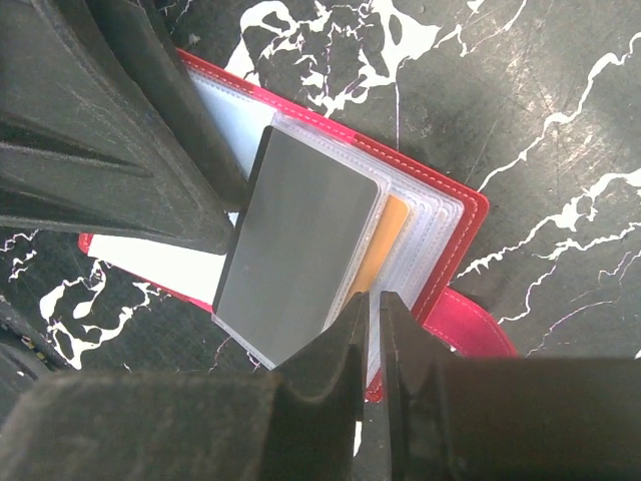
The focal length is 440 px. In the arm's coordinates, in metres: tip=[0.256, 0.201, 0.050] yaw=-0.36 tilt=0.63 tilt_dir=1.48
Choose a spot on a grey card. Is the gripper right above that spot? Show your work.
Grey card: pixel (302, 222)
Going straight down, the gripper lands at: (390, 267)
Error right in the image ≈ -0.028 m
Error up in the image ≈ 0.024 m
Image right, in the arm's axes = (cos(yaw), sin(yaw)) = (cos(-0.36), sin(-0.36)) = (0.936, -0.352)
Image up, in the arm's axes = (-sin(yaw), cos(yaw)) = (0.352, 0.936)
Move = error right × image right + error up × image up = -0.028 × (0.936, -0.352) + 0.024 × (0.352, 0.936) = (-0.018, 0.032) m
New position = tip + move = (0.256, 0.201) + (-0.018, 0.032) = (0.238, 0.233) m
Distance to move = √((-0.018)² + 0.032²) = 0.037 m
Lined up (within 0.02 m)? 0.037 ≥ 0.02, so no
